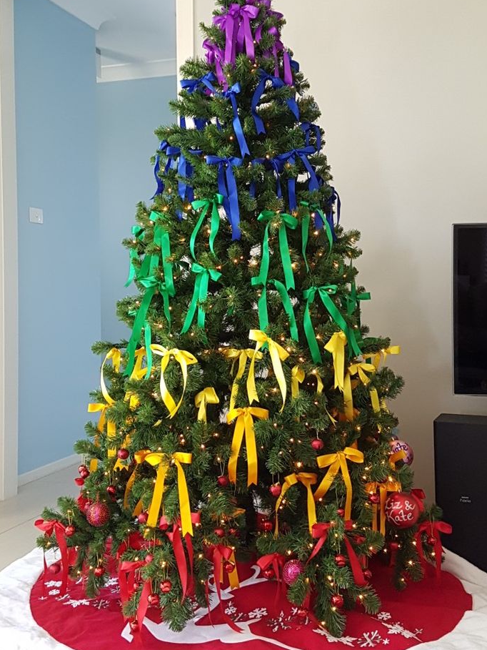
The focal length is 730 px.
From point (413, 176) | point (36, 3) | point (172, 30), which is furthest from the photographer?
point (172, 30)

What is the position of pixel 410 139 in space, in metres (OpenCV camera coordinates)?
(0.66, -0.73, 2.84)

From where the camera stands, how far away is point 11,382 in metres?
3.39

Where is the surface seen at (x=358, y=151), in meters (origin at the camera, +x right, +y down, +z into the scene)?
(0.46, -0.69, 2.90)

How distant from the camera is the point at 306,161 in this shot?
2034 millimetres

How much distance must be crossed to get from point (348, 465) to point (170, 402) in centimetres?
53

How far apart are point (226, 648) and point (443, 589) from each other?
73cm

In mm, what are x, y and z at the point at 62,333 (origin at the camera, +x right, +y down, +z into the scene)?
(-1013, 48, 4059)

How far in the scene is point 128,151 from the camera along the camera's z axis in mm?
5810

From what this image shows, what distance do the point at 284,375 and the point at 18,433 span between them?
2232mm

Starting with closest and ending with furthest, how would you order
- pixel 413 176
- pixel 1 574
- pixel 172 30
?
1. pixel 1 574
2. pixel 413 176
3. pixel 172 30

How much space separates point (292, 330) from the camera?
1937 mm

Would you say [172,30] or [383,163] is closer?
[383,163]

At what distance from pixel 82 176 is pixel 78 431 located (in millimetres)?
1476

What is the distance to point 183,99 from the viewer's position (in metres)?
2.08

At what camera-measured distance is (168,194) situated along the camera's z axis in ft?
6.80

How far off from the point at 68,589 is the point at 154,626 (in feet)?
1.25

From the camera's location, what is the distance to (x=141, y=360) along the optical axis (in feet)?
6.91

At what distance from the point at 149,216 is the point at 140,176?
12.6 feet

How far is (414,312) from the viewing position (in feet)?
9.41

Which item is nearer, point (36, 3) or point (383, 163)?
point (383, 163)

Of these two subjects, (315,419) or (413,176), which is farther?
(413,176)

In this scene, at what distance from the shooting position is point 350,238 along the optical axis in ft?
7.14
